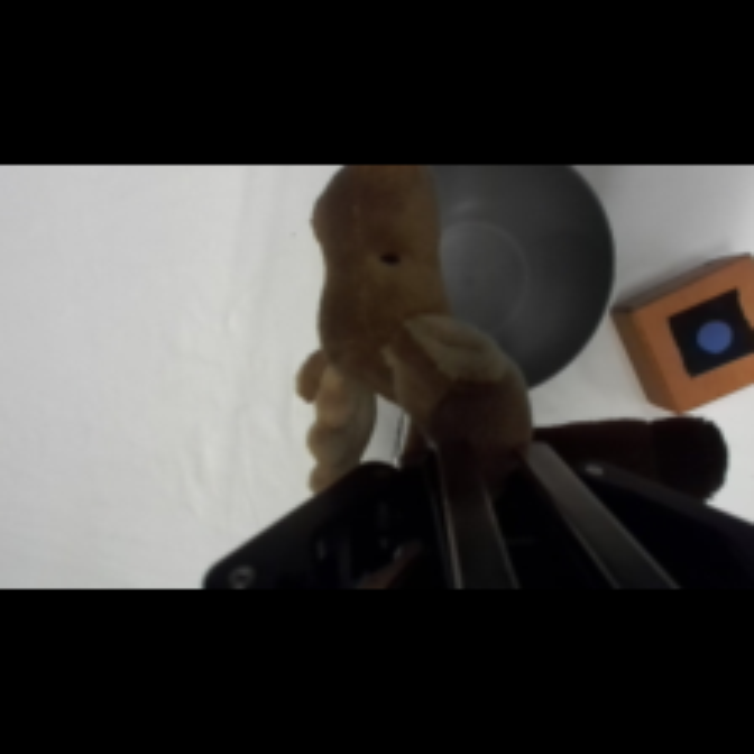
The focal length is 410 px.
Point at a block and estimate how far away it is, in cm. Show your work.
Position in the image: (688, 338)
Edge pixels: (679, 279), (726, 391)
Span in the image = √((726 − 679)² + (391 − 279)²) = 121 px
Real span ≈ 8.8 cm
Depth = focal length × real span / span in the image = 410 × 8.8 / 121 = 29.8 cm
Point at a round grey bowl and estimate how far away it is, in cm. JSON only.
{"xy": [526, 250], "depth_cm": 32.6}
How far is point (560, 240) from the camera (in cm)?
30.3
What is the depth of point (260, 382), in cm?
36.7
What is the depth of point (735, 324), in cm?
28.9
